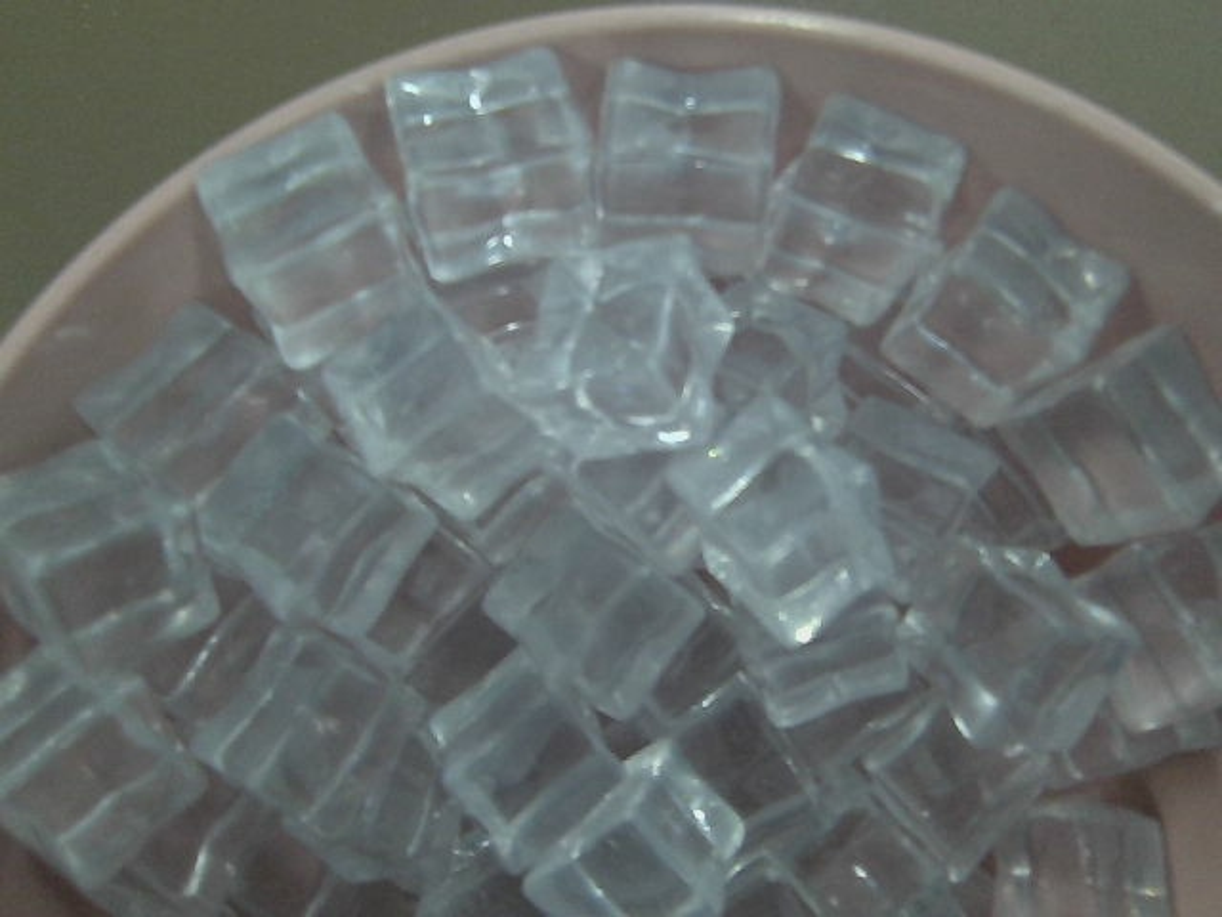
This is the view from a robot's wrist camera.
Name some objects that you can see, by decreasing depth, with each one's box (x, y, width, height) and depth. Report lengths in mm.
- clear plastic ice cube: [901, 543, 235, 210]; 132 mm
- clear plastic ice cube: [882, 189, 246, 237]; 129 mm
- clear plastic ice cube: [1001, 327, 221, 217]; 128 mm
- pink bowl: [0, 6, 1222, 911]; 121 mm

